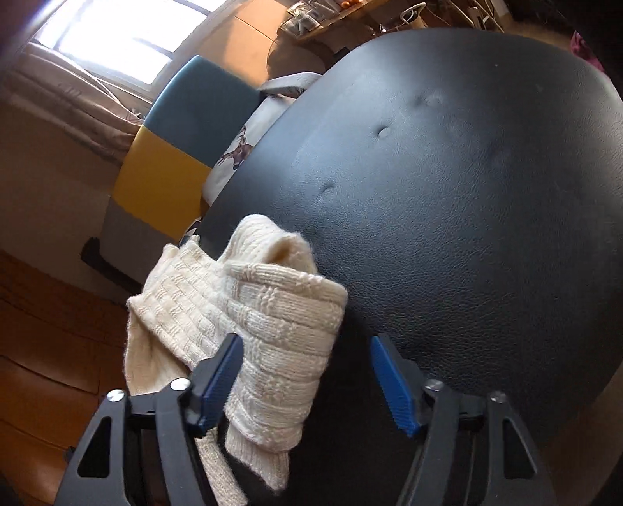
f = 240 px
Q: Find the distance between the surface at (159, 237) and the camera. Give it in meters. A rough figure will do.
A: Roughly 0.98 meters.
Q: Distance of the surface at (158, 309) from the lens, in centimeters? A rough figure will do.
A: I'd say 26 centimeters.
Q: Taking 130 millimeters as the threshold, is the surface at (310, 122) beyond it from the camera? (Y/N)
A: Y
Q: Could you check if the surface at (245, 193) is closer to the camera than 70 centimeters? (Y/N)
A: Y
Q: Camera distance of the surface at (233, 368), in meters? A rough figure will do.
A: The depth is 0.10 meters.
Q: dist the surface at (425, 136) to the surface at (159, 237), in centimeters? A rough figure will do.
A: 114 centimeters
